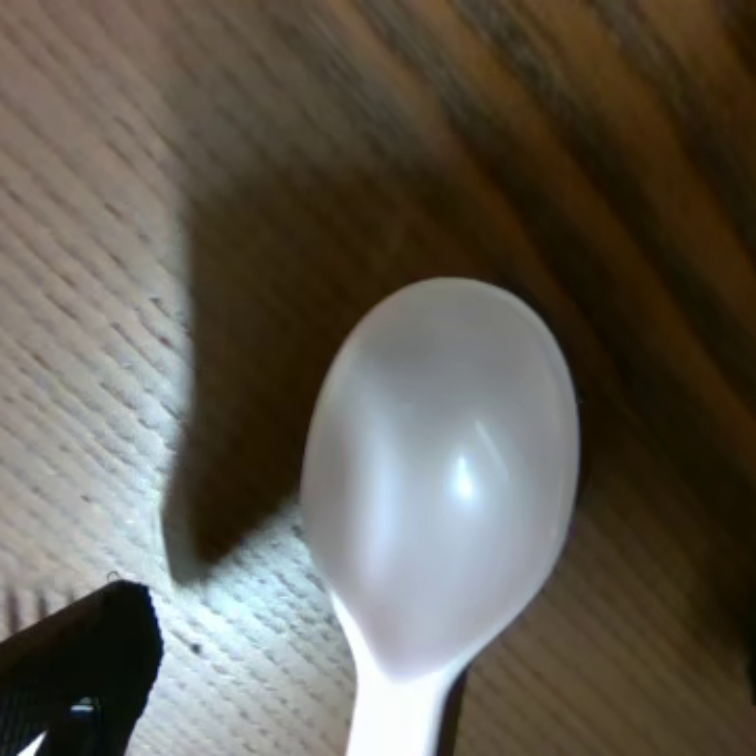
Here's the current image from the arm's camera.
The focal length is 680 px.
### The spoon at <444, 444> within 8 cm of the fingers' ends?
Yep.

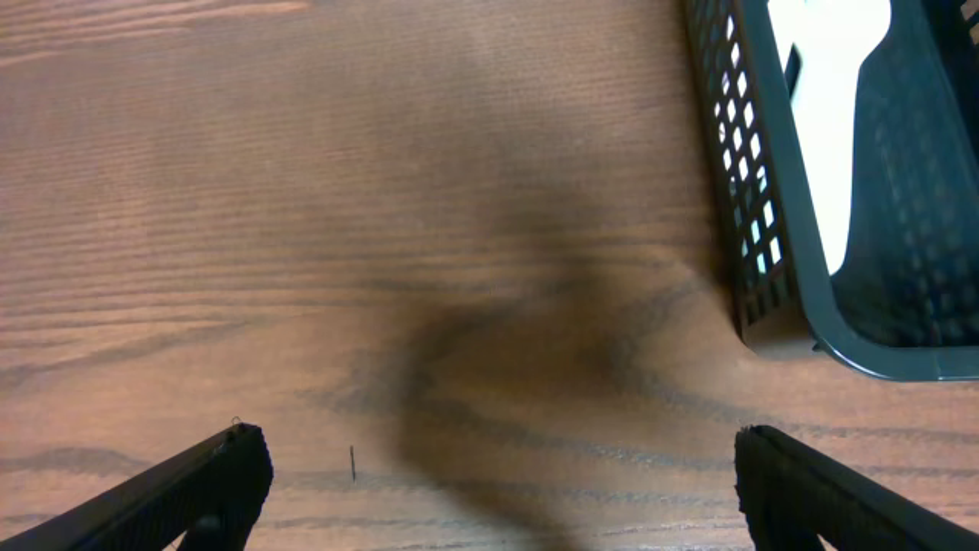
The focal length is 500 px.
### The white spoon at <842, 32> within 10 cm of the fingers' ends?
Nope.

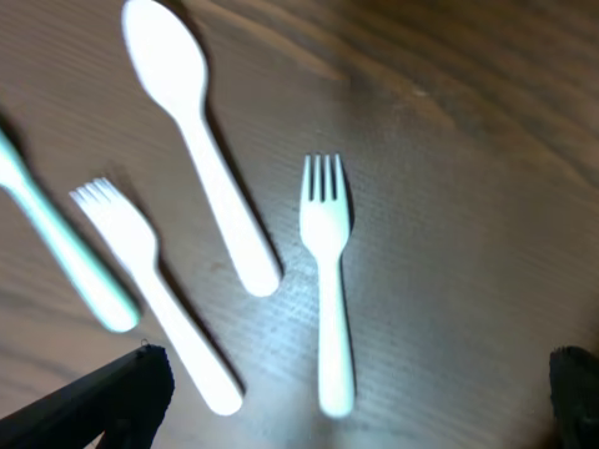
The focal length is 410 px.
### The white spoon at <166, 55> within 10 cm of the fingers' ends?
Nope.

